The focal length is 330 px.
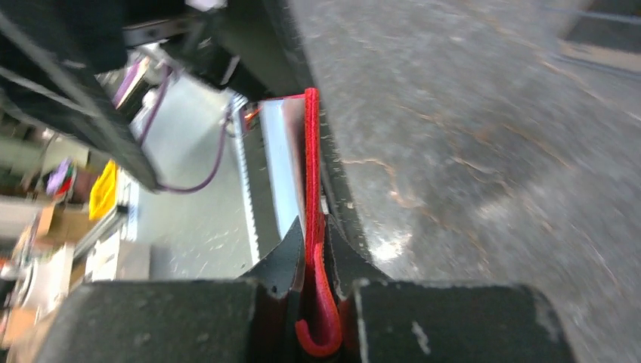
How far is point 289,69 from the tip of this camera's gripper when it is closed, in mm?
86

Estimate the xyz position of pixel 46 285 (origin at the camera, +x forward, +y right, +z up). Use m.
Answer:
(0.768, -0.647, -0.244)

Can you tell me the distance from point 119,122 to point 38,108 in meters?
0.05

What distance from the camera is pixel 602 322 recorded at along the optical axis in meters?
0.20

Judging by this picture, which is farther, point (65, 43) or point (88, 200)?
point (88, 200)

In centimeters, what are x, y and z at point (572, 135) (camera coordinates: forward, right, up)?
(23.4, 18.3, 3.4)

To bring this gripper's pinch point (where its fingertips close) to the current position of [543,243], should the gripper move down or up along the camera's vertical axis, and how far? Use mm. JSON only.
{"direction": "down", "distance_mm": 26}

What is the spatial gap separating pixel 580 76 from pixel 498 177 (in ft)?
0.30

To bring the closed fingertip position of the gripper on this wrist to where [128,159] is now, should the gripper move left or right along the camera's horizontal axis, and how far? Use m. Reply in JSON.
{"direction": "left", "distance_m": 0.075}

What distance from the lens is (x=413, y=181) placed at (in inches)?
12.02

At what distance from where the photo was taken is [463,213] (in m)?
0.27

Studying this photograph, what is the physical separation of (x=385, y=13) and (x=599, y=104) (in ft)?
0.79

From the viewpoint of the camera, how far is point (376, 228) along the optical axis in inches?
12.53

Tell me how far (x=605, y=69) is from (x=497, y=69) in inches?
2.88

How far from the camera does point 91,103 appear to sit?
12.1 cm

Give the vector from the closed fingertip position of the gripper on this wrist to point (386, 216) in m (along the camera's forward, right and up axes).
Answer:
(0.165, 0.066, -0.015)

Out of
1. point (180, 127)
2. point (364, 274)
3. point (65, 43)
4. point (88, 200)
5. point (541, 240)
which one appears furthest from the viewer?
point (88, 200)

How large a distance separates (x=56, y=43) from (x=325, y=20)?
0.40 m

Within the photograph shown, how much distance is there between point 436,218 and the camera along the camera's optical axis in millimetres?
283

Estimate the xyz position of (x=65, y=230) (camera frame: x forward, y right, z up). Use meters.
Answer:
(2.534, -1.988, -0.372)

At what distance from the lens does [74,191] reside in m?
2.96

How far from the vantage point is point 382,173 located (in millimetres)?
329

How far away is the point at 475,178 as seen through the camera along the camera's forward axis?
27.0cm

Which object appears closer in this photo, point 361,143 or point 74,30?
point 74,30

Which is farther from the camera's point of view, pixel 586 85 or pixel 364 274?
pixel 586 85

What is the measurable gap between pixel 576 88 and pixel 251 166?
0.37 metres

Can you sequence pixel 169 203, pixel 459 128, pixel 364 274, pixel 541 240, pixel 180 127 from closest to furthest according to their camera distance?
pixel 364 274
pixel 541 240
pixel 459 128
pixel 169 203
pixel 180 127
